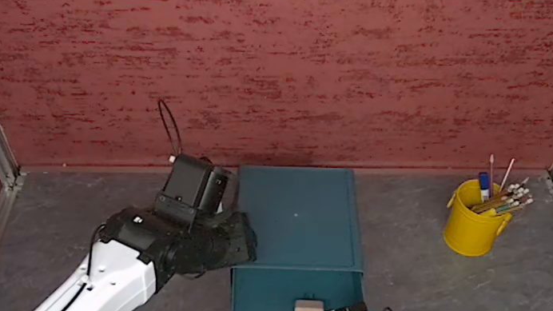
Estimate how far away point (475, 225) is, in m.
1.04
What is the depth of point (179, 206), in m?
0.63
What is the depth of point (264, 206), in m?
0.88
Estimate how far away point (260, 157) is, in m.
1.25
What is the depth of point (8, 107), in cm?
115.1
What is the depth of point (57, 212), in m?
1.16
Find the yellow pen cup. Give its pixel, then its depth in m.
(470, 232), 1.059 m
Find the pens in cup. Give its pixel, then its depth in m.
(505, 195), 0.973 m
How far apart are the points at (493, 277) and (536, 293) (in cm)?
7.8
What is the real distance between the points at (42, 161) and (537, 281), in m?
1.03
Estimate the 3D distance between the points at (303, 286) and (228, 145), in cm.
46.2
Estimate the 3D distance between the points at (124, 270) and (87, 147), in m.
0.75
